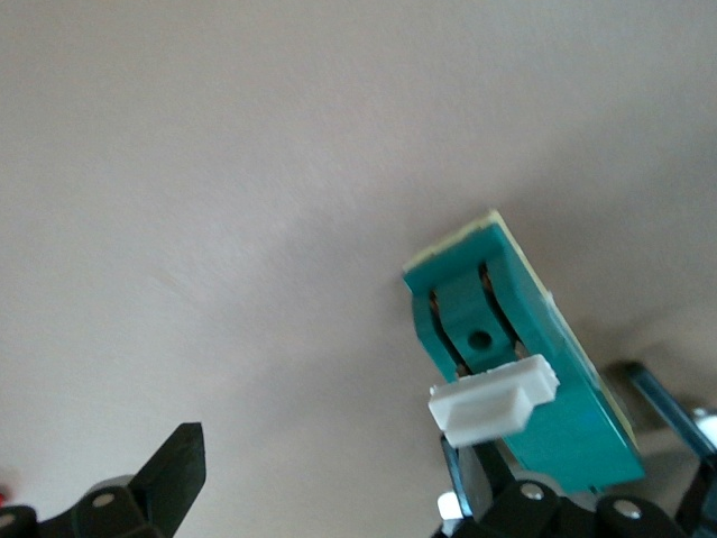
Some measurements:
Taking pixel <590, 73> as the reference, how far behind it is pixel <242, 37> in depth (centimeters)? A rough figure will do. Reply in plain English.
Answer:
Looks like 3 centimetres.
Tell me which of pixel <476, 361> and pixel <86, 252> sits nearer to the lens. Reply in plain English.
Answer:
Pixel <476, 361>, it seems.
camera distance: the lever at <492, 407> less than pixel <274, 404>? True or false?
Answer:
true
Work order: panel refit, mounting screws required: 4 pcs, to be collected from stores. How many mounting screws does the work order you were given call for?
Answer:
4 pcs
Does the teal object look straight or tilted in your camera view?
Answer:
The teal object looks tilted in the view.
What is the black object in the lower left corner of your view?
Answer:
One of your gripper's fingers
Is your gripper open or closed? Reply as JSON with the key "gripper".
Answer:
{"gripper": "open"}
